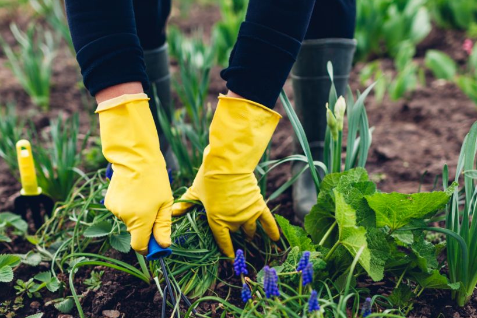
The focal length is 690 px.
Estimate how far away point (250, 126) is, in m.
1.01
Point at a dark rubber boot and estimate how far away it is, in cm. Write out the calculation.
Position in the image: (315, 102)
Edge pixels: (298, 217), (326, 38)
Size in pixels = √((326 - 298)² + (217 - 38)²) = 181 px
Actual size ≈ 32.9 cm
Depth = focal length × actual size / size in pixels = 690 × 32.9 / 181 = 125.4 cm
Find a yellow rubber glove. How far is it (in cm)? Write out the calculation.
Position in the image: (234, 172)
Edge pixels: (224, 253), (242, 99)
Size in pixels = √((242 - 224)² + (253 - 99)²) = 155 px
Actual size ≈ 23.5 cm
Depth = focal length × actual size / size in pixels = 690 × 23.5 / 155 = 104.6 cm
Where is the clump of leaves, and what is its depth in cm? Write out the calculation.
Position in the image: (369, 232)
Edge pixels: (278, 216), (438, 250)
Size in pixels = √((438 - 278)² + (250 - 216)²) = 164 px
Actual size ≈ 23.3 cm
Depth = focal length × actual size / size in pixels = 690 × 23.3 / 164 = 98.0 cm
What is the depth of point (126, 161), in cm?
102.0
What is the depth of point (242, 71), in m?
0.98
